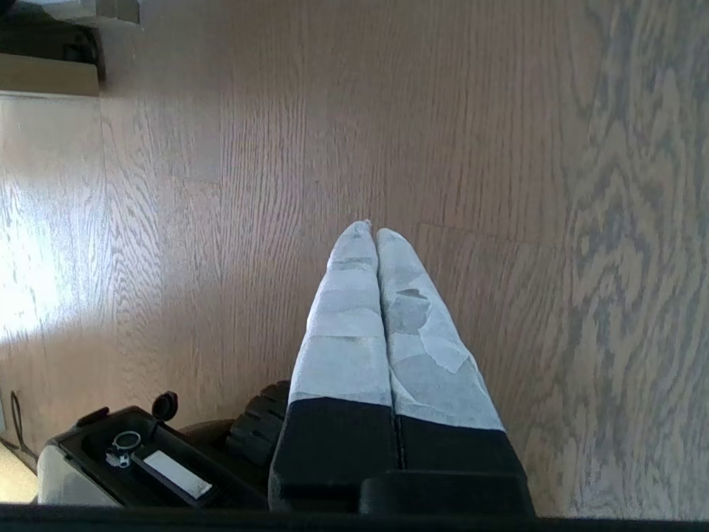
Distance, the surface at <21, 420> to the surface at <20, 357>?
Roughly 19.9 cm in a straight line.
distance from the surface at <77, 235> to the surface at <701, 287>?
roughly 85.0 cm
Seen from the camera, which is farther off, the surface at <637, 321> or the surface at <21, 420>?
I think the surface at <21, 420>.
Can you tell how far the surface at <701, 287> is from the camera?
I'd say 33.4 cm.
Give the depth of the surface at <20, 357> relative to the camera.
Its depth is about 106.8 cm.
